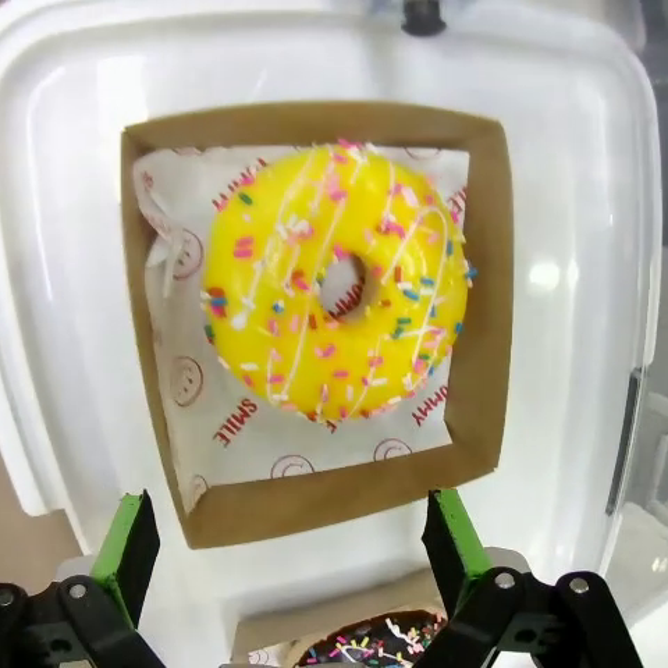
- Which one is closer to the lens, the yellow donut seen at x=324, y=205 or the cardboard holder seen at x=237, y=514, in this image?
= yellow donut
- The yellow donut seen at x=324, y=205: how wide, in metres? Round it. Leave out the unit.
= 0.09
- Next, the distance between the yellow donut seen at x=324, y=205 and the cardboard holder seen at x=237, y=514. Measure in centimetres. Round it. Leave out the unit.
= 11
